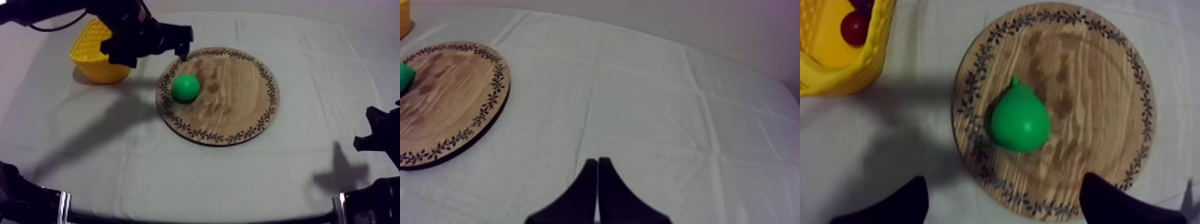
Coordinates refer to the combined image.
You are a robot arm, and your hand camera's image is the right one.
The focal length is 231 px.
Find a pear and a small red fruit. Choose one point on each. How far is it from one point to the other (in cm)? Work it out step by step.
Pear: at (1019, 119), depth ≈ 25.5 cm
Small red fruit: at (855, 27), depth ≈ 26.4 cm
Offset in the image plane ≈ 26.3 cm
Depth offset = 26.4 - 25.5 = 0.9 cm
Distance = sqrt(offset in the image plane^2 + depth offset^2) = sqrt(26.3^2 + 0.9^2) = 26.3 cm
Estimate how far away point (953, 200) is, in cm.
30.4
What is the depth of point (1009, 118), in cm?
25.8
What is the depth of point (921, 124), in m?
0.304
